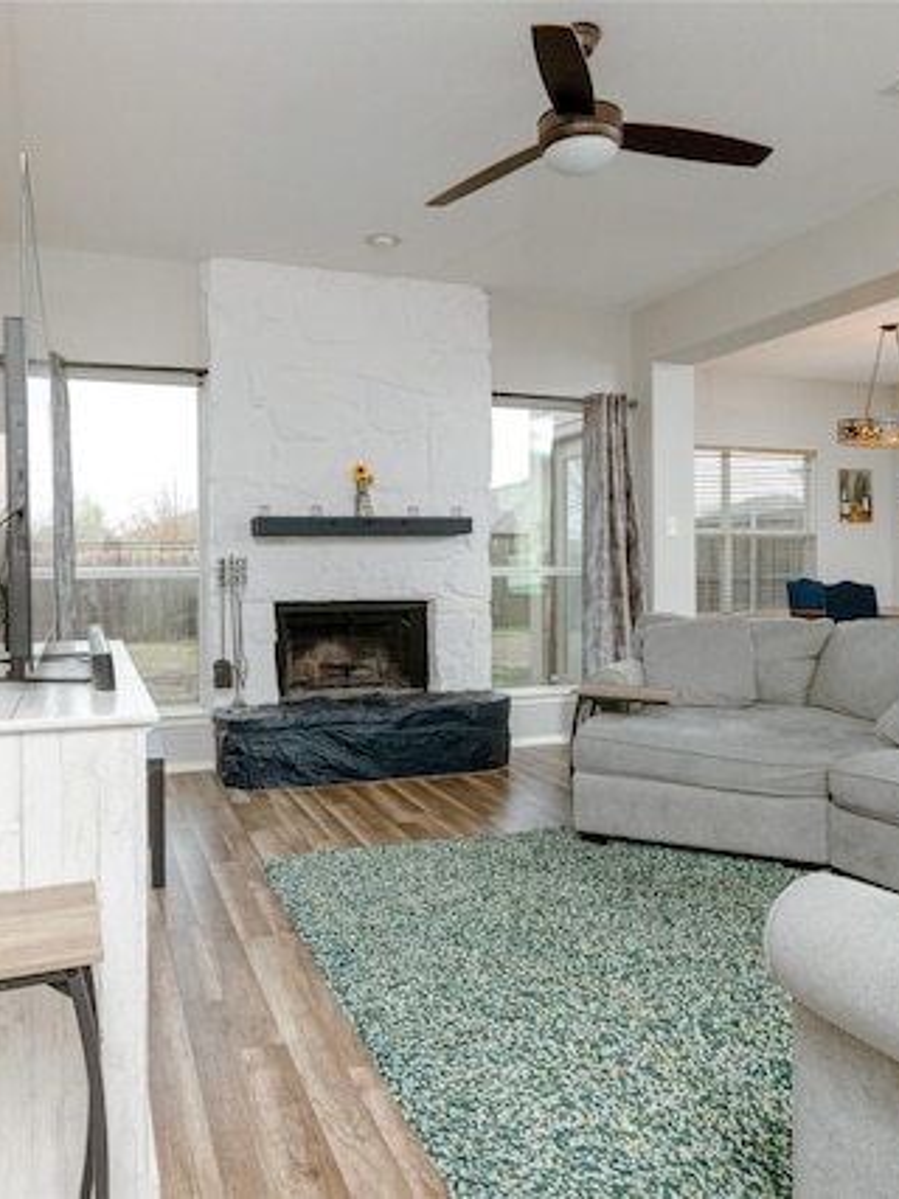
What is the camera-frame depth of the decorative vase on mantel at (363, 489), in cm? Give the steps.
Edge pixels: (362, 462), (366, 518)
Physical span across the view: about 32.0 cm
Span in pixels = sqrt((366 - 362)^2 + (518 - 462)^2) = 56 px
Focal length: about 900 px
Depth = focal length * physical span / span in pixels = 900 * 32.0 / 56 = 514.3 cm
